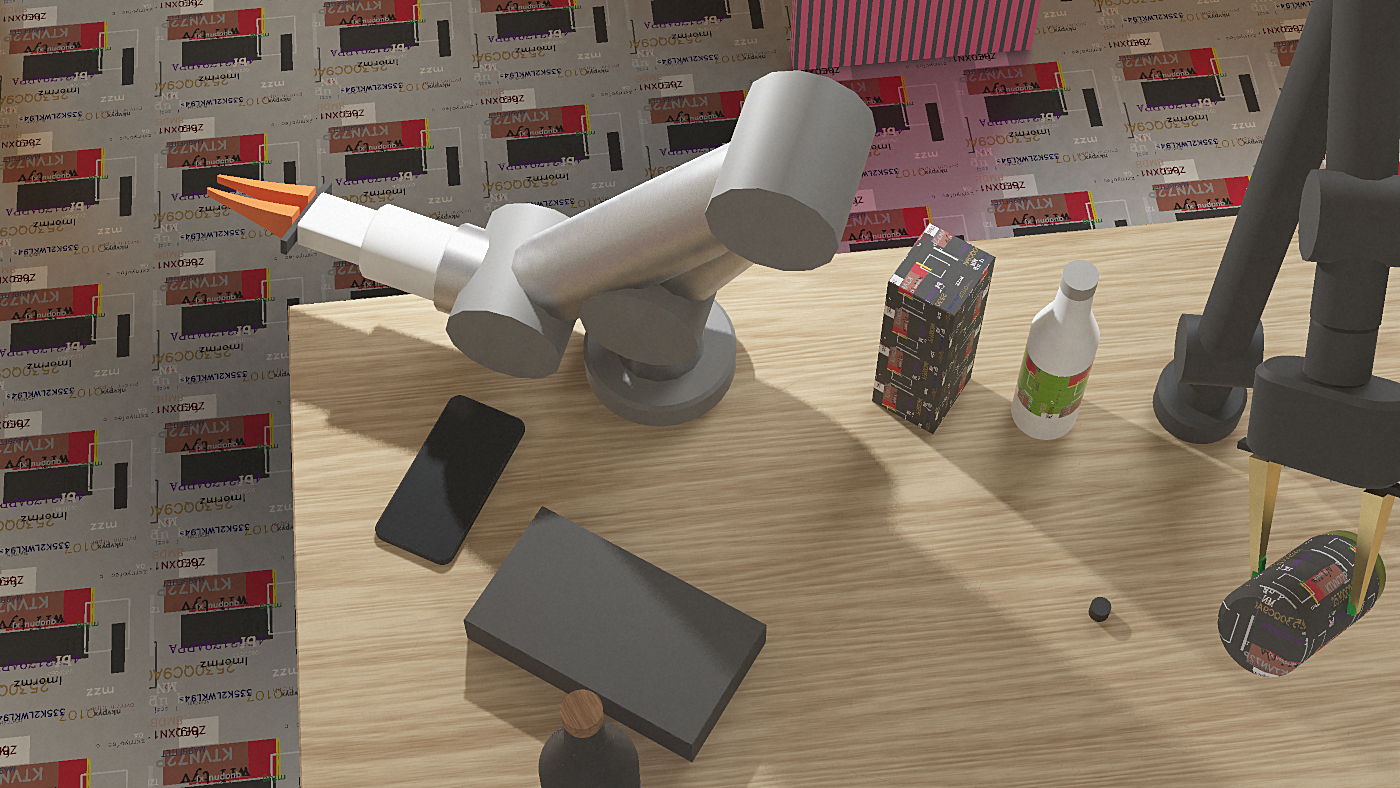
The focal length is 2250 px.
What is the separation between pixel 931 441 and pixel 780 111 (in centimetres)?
43.4

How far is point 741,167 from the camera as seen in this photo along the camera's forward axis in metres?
1.710

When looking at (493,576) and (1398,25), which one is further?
(493,576)

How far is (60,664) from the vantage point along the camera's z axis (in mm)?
2939

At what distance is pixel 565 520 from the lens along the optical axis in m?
1.957

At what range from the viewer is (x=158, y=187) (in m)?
3.313

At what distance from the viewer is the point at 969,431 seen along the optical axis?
6.710 ft

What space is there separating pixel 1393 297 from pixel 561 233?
0.800 m

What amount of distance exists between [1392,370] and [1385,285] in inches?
24.47

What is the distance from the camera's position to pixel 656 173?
3325 millimetres

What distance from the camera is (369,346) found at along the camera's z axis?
209.0 centimetres

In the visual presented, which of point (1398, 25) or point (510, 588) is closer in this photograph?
point (1398, 25)

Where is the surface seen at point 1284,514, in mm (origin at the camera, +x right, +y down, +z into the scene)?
(522, 108, 2004)

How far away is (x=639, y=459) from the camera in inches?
79.97

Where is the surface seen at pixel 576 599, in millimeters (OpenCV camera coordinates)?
(-106, 176, 1920)

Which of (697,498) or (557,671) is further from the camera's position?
(697,498)

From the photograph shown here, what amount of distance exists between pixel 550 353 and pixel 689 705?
0.331 metres
